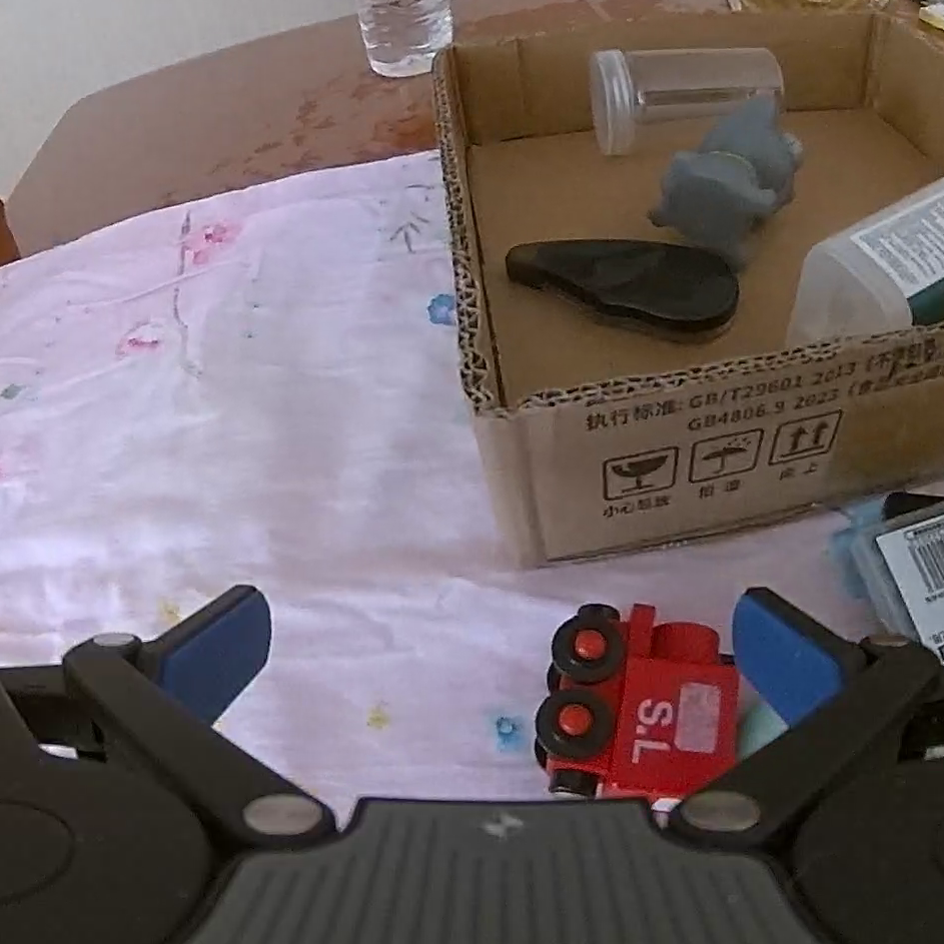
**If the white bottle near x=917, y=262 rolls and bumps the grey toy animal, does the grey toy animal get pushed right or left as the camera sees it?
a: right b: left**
b: left

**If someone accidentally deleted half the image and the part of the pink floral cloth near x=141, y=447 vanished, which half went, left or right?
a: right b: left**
b: left

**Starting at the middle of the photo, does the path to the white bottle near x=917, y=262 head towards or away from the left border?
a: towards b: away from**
b: away from

